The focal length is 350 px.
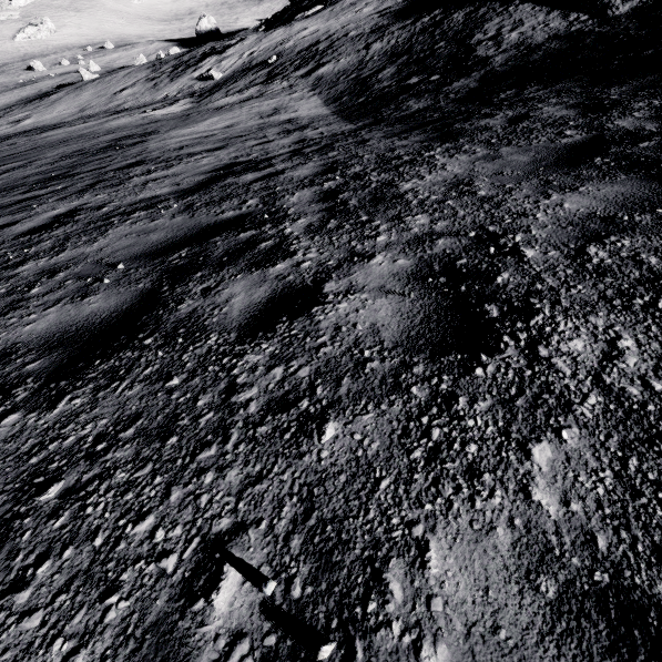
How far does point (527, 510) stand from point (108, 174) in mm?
9523

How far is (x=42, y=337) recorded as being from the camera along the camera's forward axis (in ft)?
7.89

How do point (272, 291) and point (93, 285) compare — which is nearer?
point (272, 291)

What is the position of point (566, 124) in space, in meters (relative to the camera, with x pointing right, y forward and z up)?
(3.22, 4.93, 2.82)

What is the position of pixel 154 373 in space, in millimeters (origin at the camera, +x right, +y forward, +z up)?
(-933, 1871, -225)

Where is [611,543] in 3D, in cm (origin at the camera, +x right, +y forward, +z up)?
(75, 93, -57)

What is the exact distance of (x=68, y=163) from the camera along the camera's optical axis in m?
10.4

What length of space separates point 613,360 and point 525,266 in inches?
34.0

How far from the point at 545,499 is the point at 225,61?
3392 centimetres

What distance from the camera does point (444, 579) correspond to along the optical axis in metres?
0.93

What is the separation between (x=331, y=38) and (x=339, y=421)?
2850cm

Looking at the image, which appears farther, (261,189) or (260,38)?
(260,38)

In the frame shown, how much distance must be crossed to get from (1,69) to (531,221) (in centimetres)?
10245

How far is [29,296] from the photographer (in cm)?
303

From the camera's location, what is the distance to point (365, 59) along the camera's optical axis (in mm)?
17413

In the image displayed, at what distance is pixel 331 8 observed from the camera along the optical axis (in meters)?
31.5

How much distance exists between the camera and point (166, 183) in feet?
21.2

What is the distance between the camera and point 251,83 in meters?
20.9

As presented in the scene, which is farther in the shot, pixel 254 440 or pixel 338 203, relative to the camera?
pixel 338 203

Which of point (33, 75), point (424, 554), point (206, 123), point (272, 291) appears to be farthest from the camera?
point (33, 75)

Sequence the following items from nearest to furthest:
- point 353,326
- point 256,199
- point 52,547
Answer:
point 52,547 < point 353,326 < point 256,199

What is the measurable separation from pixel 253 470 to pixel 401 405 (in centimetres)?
62

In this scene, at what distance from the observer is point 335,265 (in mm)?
2575
